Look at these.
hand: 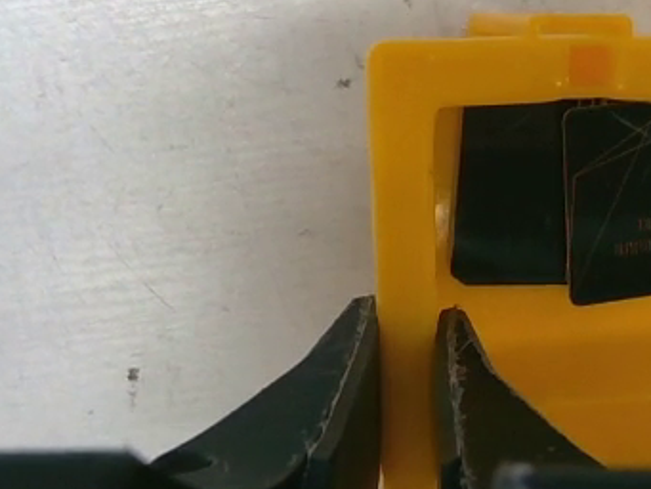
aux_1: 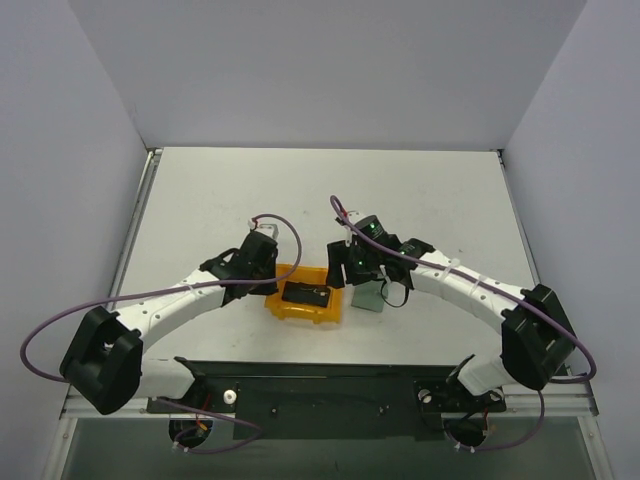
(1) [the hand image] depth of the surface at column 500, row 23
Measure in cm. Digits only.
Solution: 16.8
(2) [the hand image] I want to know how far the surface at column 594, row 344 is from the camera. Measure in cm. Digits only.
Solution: 20.7
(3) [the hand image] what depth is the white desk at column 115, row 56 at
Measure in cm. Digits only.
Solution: 18.9
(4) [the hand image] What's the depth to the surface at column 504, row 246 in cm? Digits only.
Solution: 19.4
